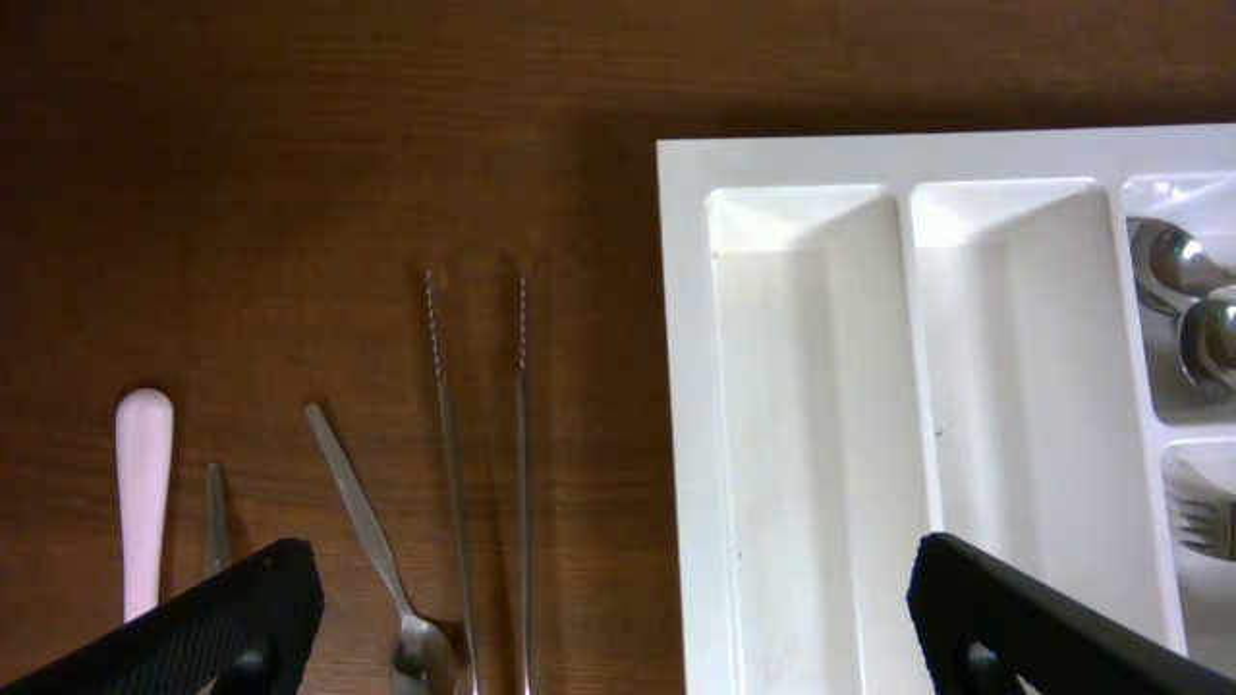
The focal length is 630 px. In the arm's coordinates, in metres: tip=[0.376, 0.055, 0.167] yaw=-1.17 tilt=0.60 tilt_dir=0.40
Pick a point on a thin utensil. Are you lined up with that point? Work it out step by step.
Thin utensil: pixel (439, 369)
Where the gripper would land if it went straight down: (615, 486)
Gap right in the image ≈ -0.077 m
Gap up in the image ≈ 0.049 m
Image right, in the arm's axes = (cos(yaw), sin(yaw)) = (cos(-1.17), sin(-1.17)) = (0.390, -0.921)
Image up, in the arm's axes = (-sin(yaw), cos(yaw)) = (0.921, 0.390)
Move = gap right × image right + gap up × image up = -0.077 × (0.390, -0.921) + 0.049 × (0.921, 0.390) = (0.015, 0.090) m
Target = tip + move = (0.376, 0.055) + (0.015, 0.090) = (0.391, 0.145) m
Distance to move = √(0.015² + 0.090²) = 0.091 m
Lined up (within 0.02 m)? 0.091 ≥ 0.02, so no
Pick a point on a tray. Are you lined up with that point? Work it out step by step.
Tray: pixel (916, 389)
Where the gripper would land if it went straight down: (615, 486)
Gap right in the image ≈ 0.110 m
Gap up in the image ≈ 0.039 m
Image right, in the arm's axes = (cos(yaw), sin(yaw)) = (cos(-1.17), sin(-1.17)) = (0.390, -0.921)
Image up, in the arm's axes = (-sin(yaw), cos(yaw)) = (0.921, 0.390)
Move = gap right × image right + gap up × image up = 0.110 × (0.390, -0.921) + 0.039 × (0.921, 0.390) = (0.079, -0.086) m
Target = tip + move = (0.376, 0.055) + (0.079, -0.086) = (0.455, -0.031) m
Distance to move = √(0.079² + (-0.086)²) = 0.117 m
Lined up (within 0.02 m)? 0.117 ≥ 0.02, so no
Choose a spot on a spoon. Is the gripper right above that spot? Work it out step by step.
Spoon: pixel (1179, 273)
Where the gripper would land if it went straight down: (615, 486)
Gap right in the image ≈ 0.238 m
Gap up in the image ≈ 0.091 m
Image right, in the arm's axes = (cos(yaw), sin(yaw)) = (cos(-1.17), sin(-1.17)) = (0.390, -0.921)
Image up, in the arm's axes = (-sin(yaw), cos(yaw)) = (0.921, 0.390)
Move = gap right × image right + gap up × image up = 0.238 × (0.390, -0.921) + 0.091 × (0.921, 0.390) = (0.177, -0.184) m
Target = tip + move = (0.376, 0.055) + (0.177, -0.184) = (0.553, -0.129) m
Distance to move = √(0.177² + (-0.184)²) = 0.255 m
Lined up (within 0.02 m)? 0.255 ≥ 0.02, so no
